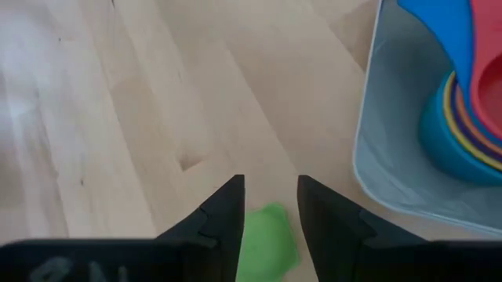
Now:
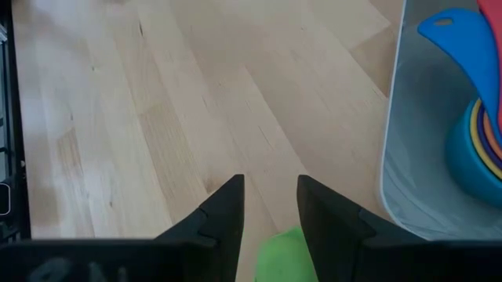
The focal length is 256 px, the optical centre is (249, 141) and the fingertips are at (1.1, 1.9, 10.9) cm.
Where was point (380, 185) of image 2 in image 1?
[354, 161]
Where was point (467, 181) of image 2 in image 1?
[438, 155]
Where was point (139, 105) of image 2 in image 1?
[110, 79]
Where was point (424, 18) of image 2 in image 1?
out of view
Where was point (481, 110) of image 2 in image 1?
[454, 84]
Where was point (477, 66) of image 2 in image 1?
[453, 36]
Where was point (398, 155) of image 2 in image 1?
[373, 131]
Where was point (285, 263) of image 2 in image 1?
[260, 239]
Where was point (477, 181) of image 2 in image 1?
[447, 155]
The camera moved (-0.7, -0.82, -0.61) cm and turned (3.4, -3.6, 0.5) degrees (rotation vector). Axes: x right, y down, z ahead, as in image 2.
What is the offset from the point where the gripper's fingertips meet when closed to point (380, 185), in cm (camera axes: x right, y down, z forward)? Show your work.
Match in image 1: (354, 161)
Lens distortion: small
Without the rotation = (354, 161) rotated by (-3.4, 3.6, -0.5) degrees = (374, 176)
Parallax in y = 176 - 185 = -9 px, too small to triangulate
Estimated depth ≈ 19.9 cm
Right of the camera = (x - centre x) * depth / focal length = (380 - 249) * 19.9 / 256 = 10.2 cm
Down from the camera = (y - centre y) * depth / focal length = (185 - 141) * 19.9 / 256 = 3.4 cm
From the fingertips = (right, down, depth) - fingertips = (10.2, 3.4, 19.9) - (1.1, 1.9, 10.9) = (9.1, 1.5, 9.0) cm
If I closed now, would that point be between the fingertips? no
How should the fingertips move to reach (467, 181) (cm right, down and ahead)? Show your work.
Match in image 1: (438, 155)
Lens distortion: small
Without the rotation = (438, 155) rotated by (-3.4, 3.6, -0.5) degrees = (465, 170)
Parallax in y = 170 - 181 = -11 px
Pixels from centre = 170 - 141 = 29 px
Depth = (focal length * move down - pixels from centre * move ahead) / parallax = (256 * (-0.82) - 29 * (-0.61)) / (-11) = (-209.92 - (-17.69)) / (-11) = -192.23 / (-11) = 17.5 cm
Right of the camera ≈ 15.2 cm
Down from the camera ≈ 2.8 cm
From the fingertips = (right, down, depth) - fingertips = (15.2, 2.8, 17.5) - (1.1, 1.9, 10.9) = (14.1, 0.9, 6.6) cm
If I closed now, would that point be between the fingertips? no
